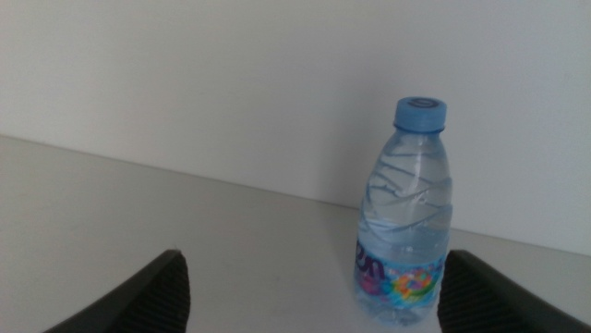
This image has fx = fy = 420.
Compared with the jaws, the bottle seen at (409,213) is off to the right.
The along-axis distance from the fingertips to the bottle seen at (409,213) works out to 16 centimeters.
